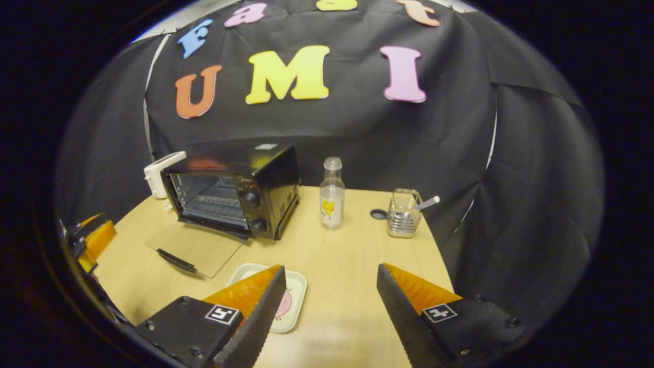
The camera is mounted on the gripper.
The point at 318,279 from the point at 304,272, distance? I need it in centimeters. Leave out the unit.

3.5

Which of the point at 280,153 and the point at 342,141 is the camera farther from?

point at 342,141

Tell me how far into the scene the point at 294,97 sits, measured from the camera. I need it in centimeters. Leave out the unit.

64.9

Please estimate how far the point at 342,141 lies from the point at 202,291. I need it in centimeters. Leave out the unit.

70.8

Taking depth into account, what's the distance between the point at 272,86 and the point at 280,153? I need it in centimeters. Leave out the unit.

42.0

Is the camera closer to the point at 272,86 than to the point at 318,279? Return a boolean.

False

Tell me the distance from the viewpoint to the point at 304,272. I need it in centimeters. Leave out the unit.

33.3

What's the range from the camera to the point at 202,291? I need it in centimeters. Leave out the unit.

24.6

